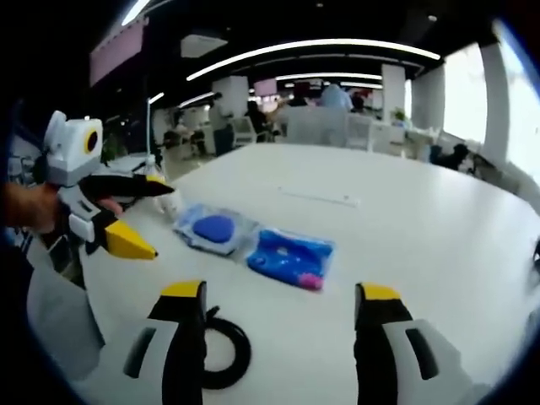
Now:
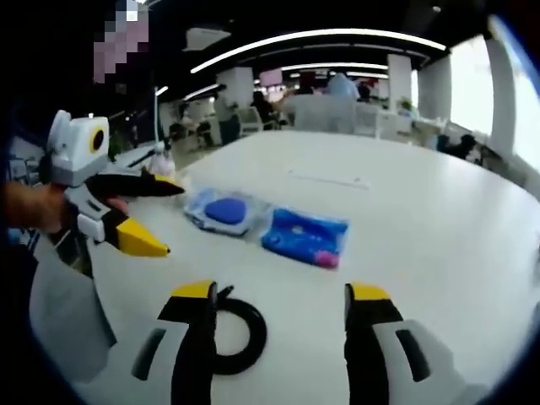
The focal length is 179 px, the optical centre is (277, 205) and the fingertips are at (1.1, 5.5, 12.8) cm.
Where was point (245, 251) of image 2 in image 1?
[231, 271]
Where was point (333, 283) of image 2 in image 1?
[317, 304]
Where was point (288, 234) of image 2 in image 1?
[273, 255]
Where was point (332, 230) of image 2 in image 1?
[316, 252]
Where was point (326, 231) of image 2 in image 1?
[311, 253]
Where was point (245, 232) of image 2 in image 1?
[231, 252]
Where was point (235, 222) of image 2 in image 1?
[223, 241]
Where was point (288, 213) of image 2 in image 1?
[274, 234]
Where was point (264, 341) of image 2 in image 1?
[249, 358]
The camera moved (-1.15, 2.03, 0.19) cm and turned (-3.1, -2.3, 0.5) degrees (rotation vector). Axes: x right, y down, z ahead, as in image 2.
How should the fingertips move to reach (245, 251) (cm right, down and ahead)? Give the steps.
Same point in image 1: (231, 271)
Lens distortion: small
Corrected for the turn = (231, 271) rotated by (3.1, 2.3, -0.5) degrees = (240, 260)
Disparity in y = 260 − 251 = 9 px, too small to triangulate
Depth by eye ≈ 29.3 cm
Right of the camera ≈ -5.5 cm
Down from the camera ≈ 7.7 cm
From the fingertips = (right, down, depth) − fingertips = (-5.5, 7.7, 29.3) − (1.1, 5.5, 12.8) = (-6.6, 2.2, 16.5) cm
Between the fingers? no
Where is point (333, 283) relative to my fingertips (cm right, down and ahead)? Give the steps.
Same point in image 1: (317, 304)
Lens distortion: too large to triangulate
Depth by eye ≈ 22.3 cm
Right of the camera ≈ 7.7 cm
Down from the camera ≈ 10.7 cm
From the fingertips = (right, down, depth) − fingertips = (7.7, 10.7, 22.3) − (1.1, 5.5, 12.8) = (6.6, 5.2, 9.5) cm
Between the fingers? no
